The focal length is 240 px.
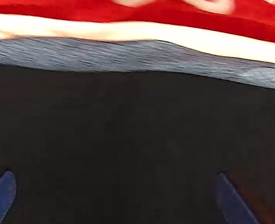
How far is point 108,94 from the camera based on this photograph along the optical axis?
17.9 cm

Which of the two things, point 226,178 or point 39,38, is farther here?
point 39,38

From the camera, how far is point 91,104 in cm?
17.4

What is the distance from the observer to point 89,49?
0.180 m

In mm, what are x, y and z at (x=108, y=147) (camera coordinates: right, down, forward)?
(-20, 25, 166)

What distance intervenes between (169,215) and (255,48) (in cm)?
15.5

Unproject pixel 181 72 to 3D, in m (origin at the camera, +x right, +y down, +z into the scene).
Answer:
(0.037, -0.032, 0.195)

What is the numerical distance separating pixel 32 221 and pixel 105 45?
0.140 meters

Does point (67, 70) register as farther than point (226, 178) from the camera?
Yes

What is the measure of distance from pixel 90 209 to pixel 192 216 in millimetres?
70

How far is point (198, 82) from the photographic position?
19.4 centimetres

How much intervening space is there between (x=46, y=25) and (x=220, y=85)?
152 mm

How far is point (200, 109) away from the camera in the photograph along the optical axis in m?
0.185

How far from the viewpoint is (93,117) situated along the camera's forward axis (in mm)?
171

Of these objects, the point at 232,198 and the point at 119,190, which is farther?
the point at 119,190

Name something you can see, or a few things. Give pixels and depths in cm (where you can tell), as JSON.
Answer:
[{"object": "black pants", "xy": [119, 147]}, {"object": "blue-grey folded garment", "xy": [73, 54], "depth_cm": 17.9}]

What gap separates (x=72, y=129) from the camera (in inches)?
6.48

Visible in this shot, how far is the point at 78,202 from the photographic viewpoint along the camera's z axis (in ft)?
0.489
